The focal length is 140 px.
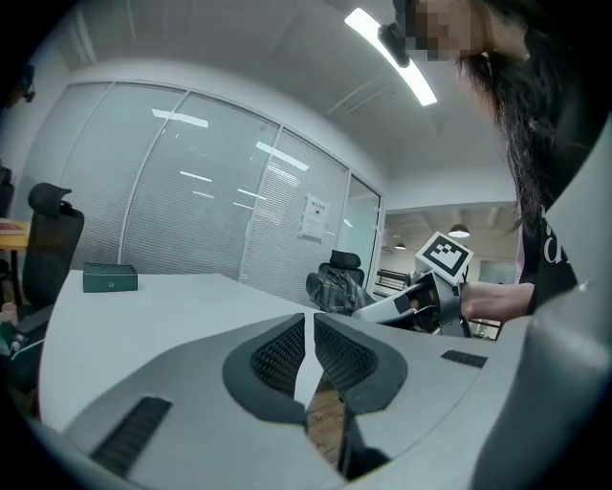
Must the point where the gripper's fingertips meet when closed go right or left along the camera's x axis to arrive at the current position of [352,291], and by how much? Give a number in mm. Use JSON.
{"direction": "right", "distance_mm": 55}

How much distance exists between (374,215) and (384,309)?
2.442m

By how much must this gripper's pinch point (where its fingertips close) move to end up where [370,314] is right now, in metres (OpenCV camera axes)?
(0.066, 0.028, 0.042)

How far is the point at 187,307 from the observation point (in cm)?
44.4

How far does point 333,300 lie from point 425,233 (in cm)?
640.0

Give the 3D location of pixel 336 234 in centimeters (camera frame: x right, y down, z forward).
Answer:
(36.0, -12.3, 177.5)

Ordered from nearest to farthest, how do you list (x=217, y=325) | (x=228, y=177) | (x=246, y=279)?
(x=217, y=325) → (x=228, y=177) → (x=246, y=279)

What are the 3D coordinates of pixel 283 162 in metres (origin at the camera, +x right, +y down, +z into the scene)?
(-0.240, -0.839, 1.339)

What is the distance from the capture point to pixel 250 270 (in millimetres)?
1263

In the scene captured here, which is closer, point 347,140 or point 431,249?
point 431,249

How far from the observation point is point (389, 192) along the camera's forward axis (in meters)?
2.335

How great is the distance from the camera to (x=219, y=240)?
1101mm

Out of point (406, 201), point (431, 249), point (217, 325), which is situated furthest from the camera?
point (406, 201)

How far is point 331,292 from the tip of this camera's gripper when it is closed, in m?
0.094

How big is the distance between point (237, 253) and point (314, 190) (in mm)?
1031

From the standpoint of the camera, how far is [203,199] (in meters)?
0.997

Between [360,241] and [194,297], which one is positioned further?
[360,241]

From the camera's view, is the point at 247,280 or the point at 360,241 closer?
the point at 247,280

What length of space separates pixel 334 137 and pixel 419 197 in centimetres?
156.7

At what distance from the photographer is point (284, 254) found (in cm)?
143.4

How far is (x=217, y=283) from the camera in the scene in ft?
2.681

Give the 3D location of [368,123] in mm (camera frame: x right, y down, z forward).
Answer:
(1073, -2116, 1975)

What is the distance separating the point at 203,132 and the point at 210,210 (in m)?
0.711

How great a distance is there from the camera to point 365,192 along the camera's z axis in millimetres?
2113

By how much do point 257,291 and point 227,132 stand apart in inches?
54.47

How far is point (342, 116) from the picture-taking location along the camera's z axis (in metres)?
1.716

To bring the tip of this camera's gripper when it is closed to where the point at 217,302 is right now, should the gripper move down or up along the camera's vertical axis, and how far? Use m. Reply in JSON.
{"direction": "down", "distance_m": 0.212}
